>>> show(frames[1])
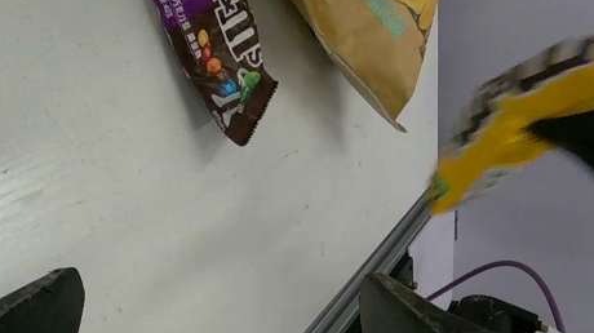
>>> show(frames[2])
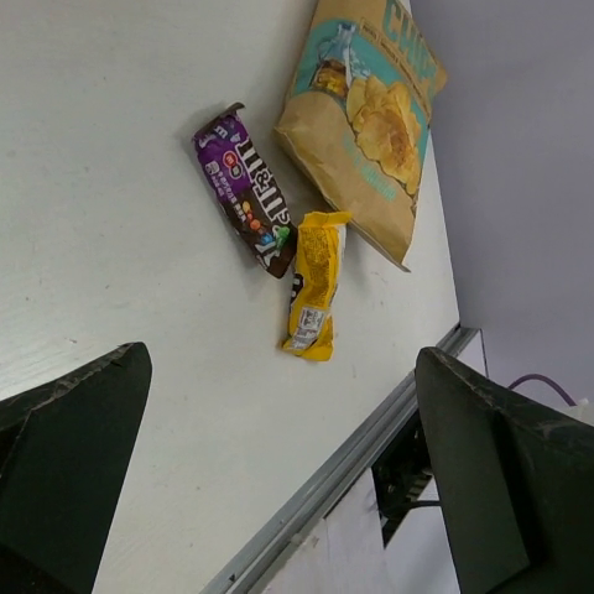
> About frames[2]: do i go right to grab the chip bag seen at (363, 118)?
yes
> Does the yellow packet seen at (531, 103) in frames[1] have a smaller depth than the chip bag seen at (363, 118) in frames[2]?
yes
